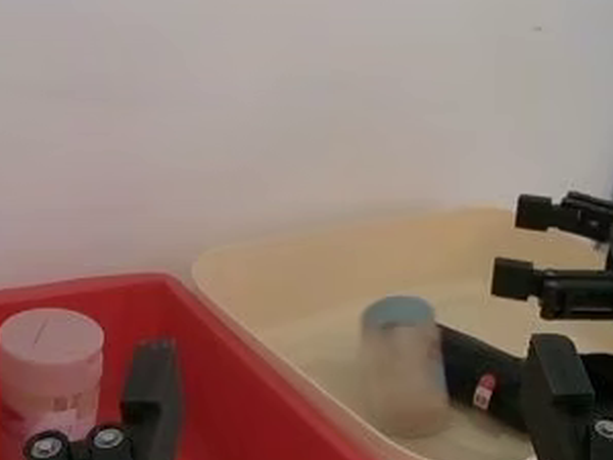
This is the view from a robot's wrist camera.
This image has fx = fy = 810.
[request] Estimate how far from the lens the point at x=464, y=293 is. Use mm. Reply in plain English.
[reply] The point at x=464, y=293 has a depth from the camera of 717 mm.
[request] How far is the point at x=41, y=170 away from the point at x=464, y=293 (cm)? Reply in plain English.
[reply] In the real scene, the point at x=41, y=170 and the point at x=464, y=293 are separated by 38.9 cm, point to point.
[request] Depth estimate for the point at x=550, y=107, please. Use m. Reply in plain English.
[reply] Along the camera's viewing axis, the point at x=550, y=107 is 0.793 m out.
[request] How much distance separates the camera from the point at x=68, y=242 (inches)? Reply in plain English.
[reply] The camera is separated from the point at x=68, y=242 by 20.2 in.
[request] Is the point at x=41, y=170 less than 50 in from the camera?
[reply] yep
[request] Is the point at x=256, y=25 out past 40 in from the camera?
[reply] nope
